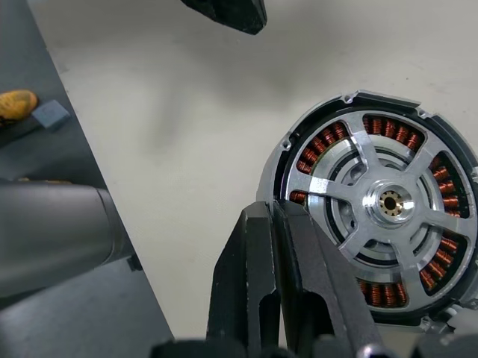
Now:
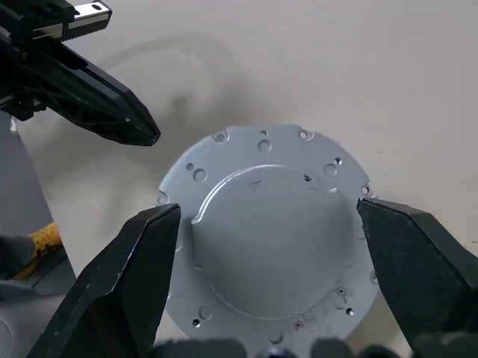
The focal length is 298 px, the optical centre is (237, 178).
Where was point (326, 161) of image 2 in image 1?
out of view
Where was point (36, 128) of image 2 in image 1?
out of view
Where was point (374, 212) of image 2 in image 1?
on the gripper
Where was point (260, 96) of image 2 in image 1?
[368, 15]
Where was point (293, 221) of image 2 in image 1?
out of view
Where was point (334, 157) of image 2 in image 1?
out of view
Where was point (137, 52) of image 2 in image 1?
out of view
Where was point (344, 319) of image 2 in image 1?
out of view
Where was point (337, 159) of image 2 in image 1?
out of view
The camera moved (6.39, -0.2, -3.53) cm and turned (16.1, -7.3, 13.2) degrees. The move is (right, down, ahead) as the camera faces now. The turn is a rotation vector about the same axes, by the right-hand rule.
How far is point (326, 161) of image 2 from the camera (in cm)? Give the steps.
Same point in image 1: out of view, so can't triangulate
Depth by eye ≈ 10.5 cm
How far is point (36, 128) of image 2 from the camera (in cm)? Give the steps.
Same point in image 1: out of view, so can't triangulate
Depth by eye ≈ 24.6 cm
